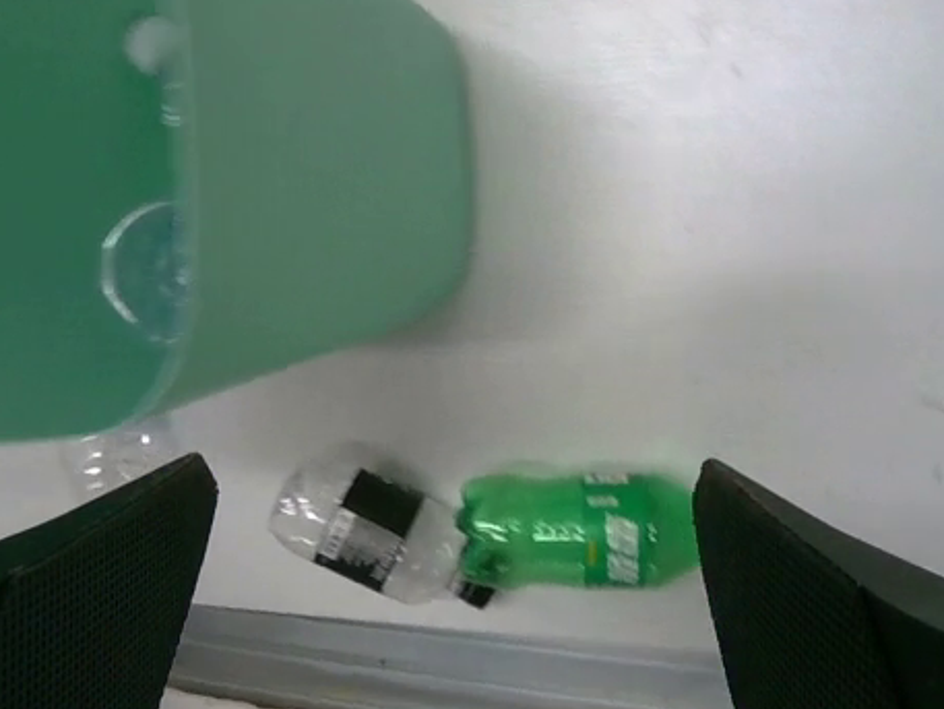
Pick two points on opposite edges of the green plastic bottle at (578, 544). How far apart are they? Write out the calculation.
Real size ~ 5.6 cm
Edge pixels: (577, 477), (579, 586)
Size in the image = sqrt((579 - 577)**2 + (586 - 477)**2) = 109 px
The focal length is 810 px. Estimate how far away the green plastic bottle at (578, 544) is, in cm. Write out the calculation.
Depth = focal length * real size / size in the image = 810 * 5.6 / 109 = 41.6 cm
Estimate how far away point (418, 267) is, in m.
0.389
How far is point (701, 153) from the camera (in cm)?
41.4
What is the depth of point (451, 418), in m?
0.487
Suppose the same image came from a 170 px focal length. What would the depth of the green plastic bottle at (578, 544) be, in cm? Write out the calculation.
Depth = focal length * real size / size in the image = 170 * 5.6 / 109 = 8.7 cm
